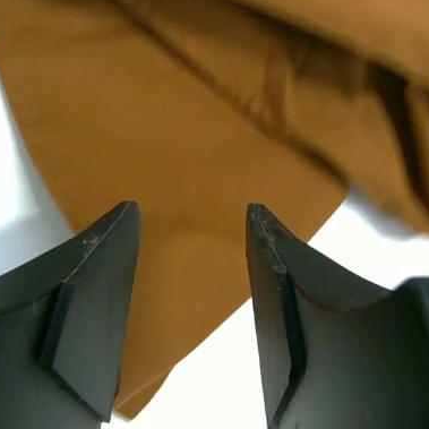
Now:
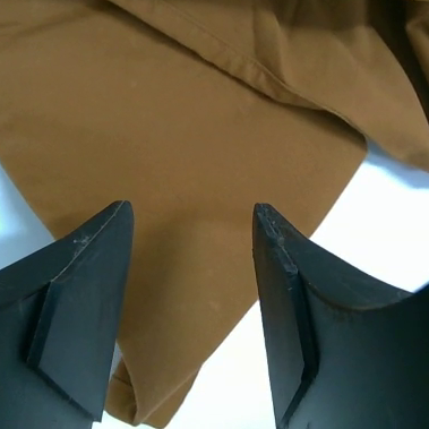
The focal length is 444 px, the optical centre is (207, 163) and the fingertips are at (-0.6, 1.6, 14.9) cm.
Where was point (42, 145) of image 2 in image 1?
[69, 142]
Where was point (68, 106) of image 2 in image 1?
[93, 110]
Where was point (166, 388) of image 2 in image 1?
[146, 377]
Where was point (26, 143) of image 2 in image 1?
[54, 139]
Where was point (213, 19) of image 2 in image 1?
[233, 54]
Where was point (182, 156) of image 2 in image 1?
[188, 167]
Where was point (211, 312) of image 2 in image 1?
[195, 314]
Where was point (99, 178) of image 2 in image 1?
[113, 178]
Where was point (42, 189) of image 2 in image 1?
[63, 183]
